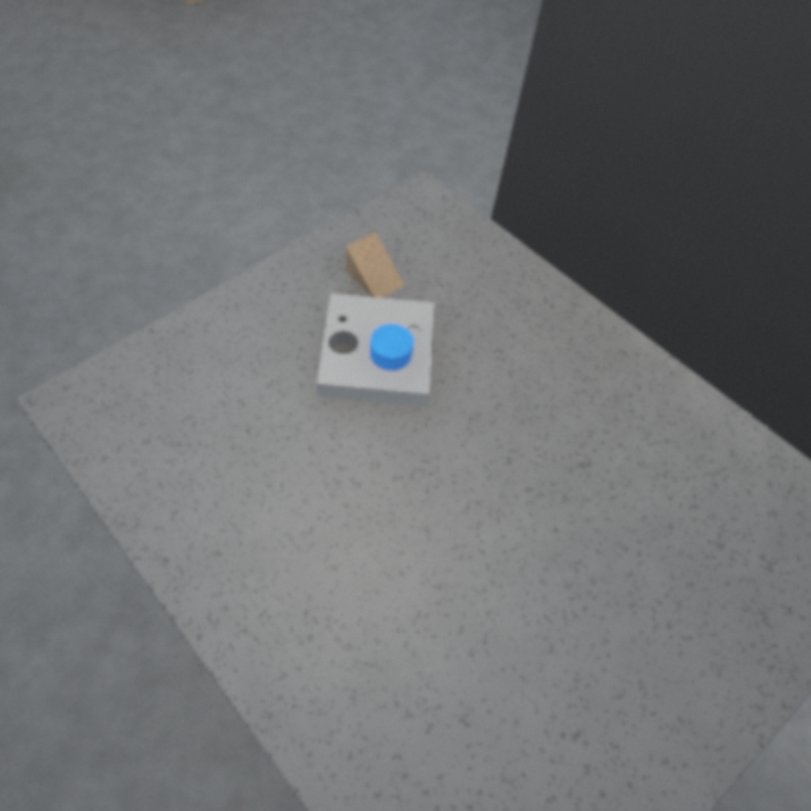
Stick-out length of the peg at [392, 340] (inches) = 1.0
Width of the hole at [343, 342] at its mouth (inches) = 1.5
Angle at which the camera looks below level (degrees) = 55
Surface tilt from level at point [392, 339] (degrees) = 0
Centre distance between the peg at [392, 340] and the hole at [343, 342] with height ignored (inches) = 2.4
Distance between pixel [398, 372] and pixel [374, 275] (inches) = 6.8
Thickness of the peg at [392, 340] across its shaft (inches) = 2.1
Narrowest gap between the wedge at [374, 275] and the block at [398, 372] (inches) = 0.7
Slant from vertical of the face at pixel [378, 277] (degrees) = 57
